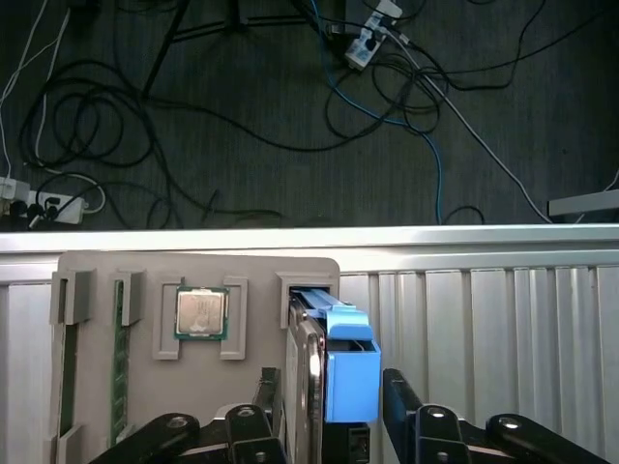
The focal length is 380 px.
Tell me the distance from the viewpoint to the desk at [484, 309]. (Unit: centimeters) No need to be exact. 32 cm.
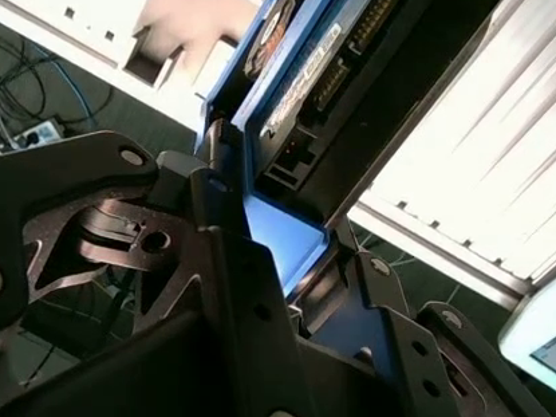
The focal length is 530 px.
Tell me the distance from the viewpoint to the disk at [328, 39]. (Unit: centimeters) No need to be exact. 13 cm.
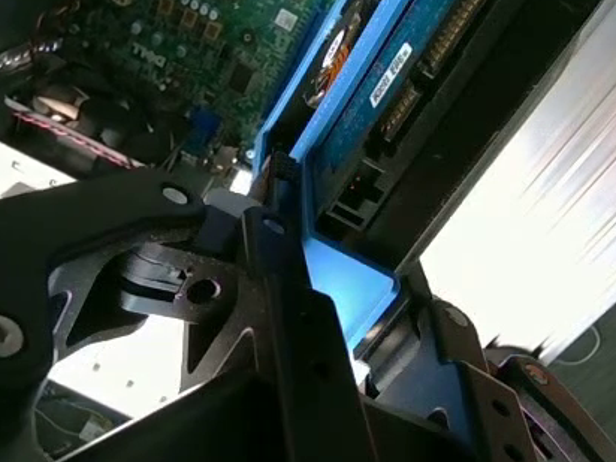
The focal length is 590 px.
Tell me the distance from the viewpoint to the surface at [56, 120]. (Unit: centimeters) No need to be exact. 32 cm.
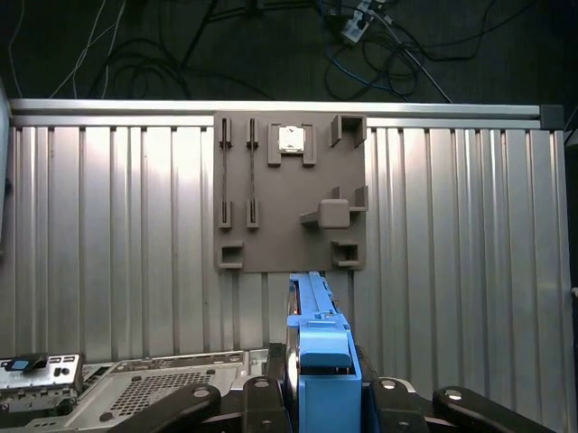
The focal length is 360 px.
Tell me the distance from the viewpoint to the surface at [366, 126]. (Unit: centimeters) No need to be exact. 46 cm.
